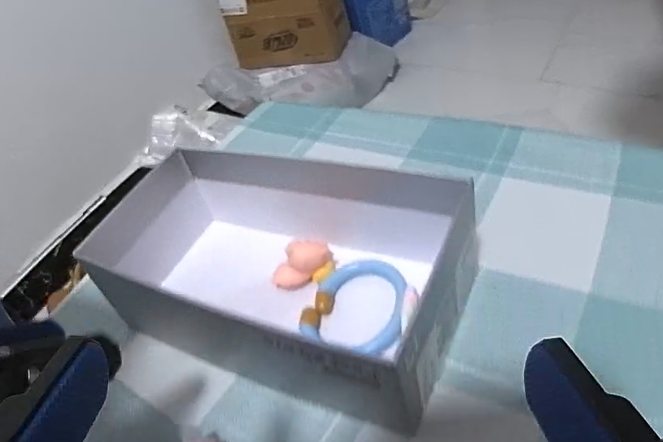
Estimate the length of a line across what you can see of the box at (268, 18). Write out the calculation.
Actual size ≈ 29.0 cm
Edge pixels: (227, 27), (343, 4)
Size in the image = sqrt((343 - 227)^2 + (27 - 4)^2) = 118 px
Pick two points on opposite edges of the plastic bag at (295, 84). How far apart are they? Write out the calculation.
Actual size ≈ 46.1 cm
Edge pixels: (221, 102), (397, 60)
Size in the image = sqrt((397 - 221)^2 + (102 - 60)^2) = 181 px
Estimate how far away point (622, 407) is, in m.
0.072
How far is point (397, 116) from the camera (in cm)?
38.0
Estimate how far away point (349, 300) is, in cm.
25.5
